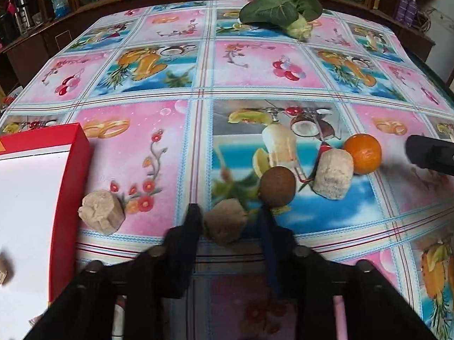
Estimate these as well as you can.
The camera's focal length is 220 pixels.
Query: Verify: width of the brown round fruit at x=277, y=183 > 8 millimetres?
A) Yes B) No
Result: A
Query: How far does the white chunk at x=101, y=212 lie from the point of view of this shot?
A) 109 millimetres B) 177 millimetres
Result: A
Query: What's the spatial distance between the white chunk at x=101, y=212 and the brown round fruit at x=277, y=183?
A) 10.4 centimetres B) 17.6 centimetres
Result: A
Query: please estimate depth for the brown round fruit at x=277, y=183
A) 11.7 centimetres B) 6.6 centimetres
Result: A
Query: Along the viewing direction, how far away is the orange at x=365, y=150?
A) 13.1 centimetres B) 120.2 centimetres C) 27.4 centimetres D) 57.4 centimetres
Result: A
